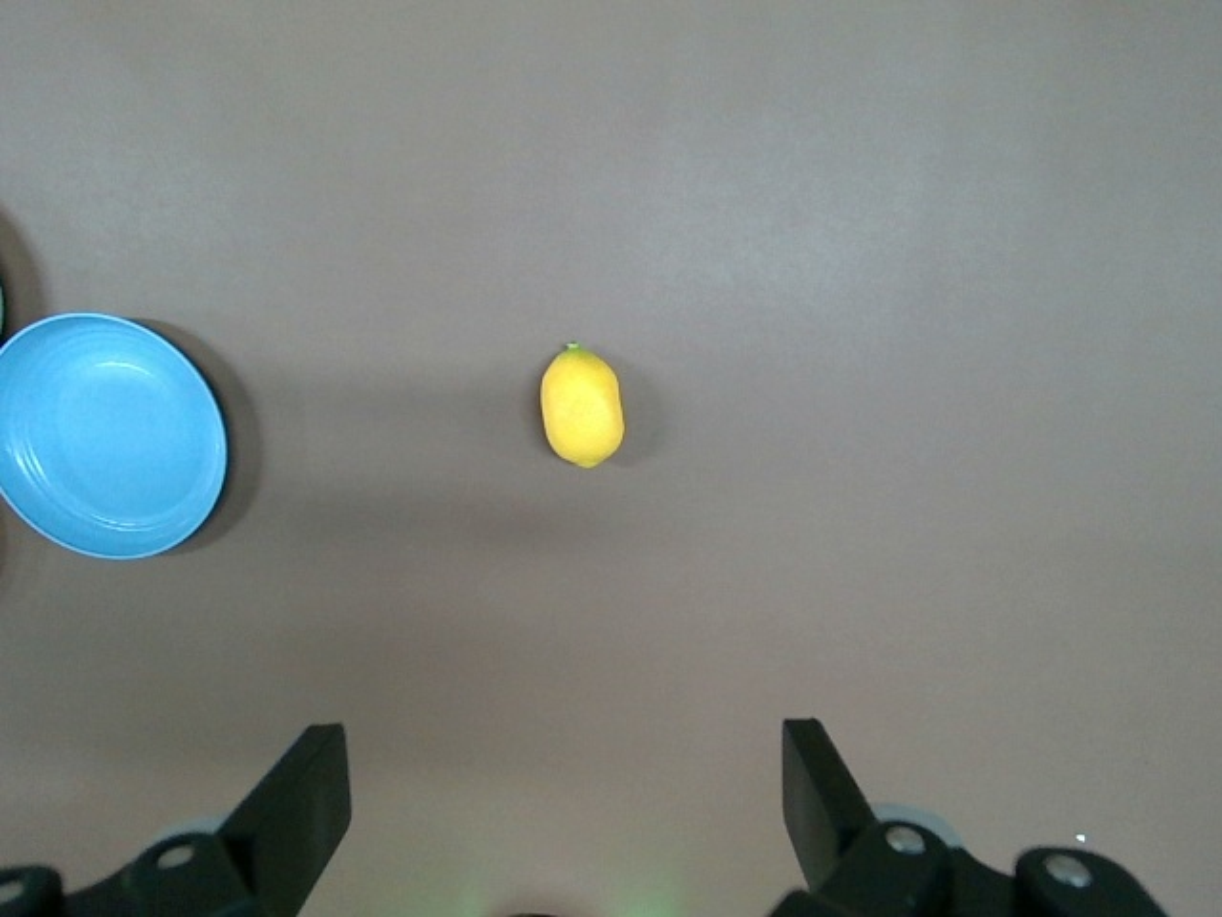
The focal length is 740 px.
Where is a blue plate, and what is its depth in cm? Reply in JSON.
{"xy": [111, 430], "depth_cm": 59.7}
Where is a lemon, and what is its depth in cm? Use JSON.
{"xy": [579, 392], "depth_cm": 53.4}
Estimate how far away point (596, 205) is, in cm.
55.8
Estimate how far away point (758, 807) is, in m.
0.665
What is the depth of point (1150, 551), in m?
0.603
